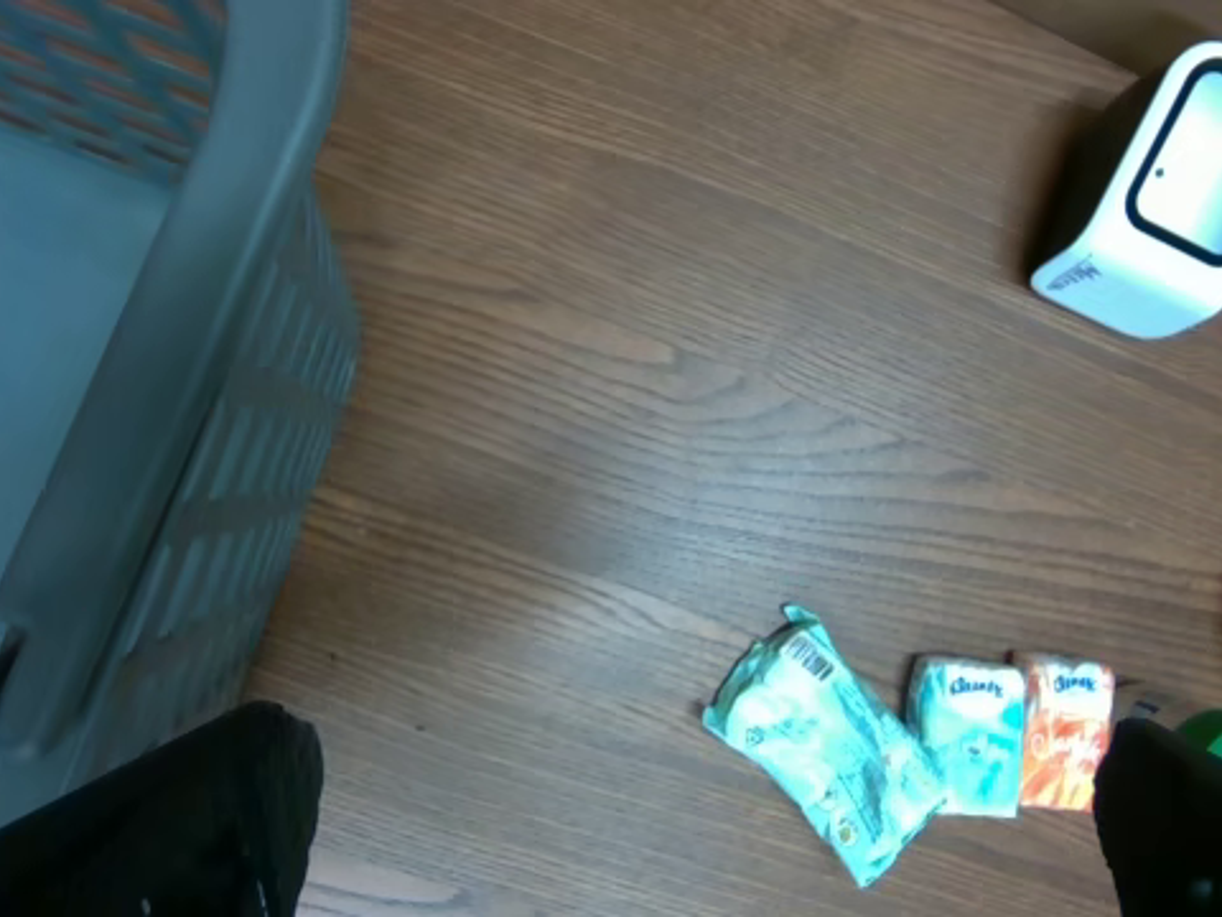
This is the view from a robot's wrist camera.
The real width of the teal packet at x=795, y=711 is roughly 65 mm.
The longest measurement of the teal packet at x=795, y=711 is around 117 mm.
